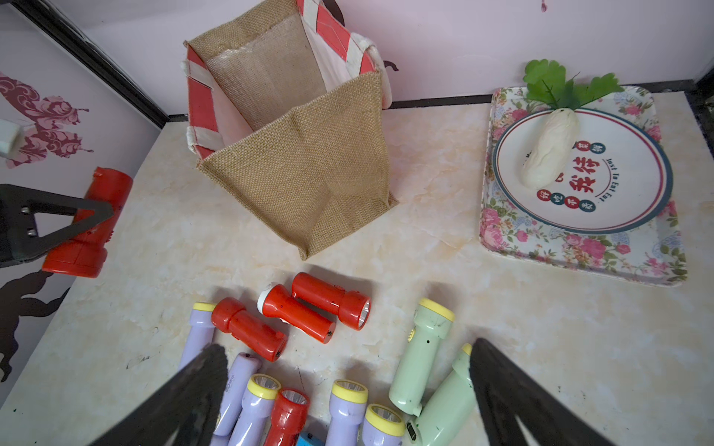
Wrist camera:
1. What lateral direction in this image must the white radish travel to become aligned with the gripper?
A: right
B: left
B
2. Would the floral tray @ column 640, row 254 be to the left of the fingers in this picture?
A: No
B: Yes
A
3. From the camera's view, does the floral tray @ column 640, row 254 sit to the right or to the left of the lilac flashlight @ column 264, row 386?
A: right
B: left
A
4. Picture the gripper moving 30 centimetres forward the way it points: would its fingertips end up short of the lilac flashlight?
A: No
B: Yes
A
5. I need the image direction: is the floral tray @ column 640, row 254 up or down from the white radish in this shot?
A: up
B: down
B
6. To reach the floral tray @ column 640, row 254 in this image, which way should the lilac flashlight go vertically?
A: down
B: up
B
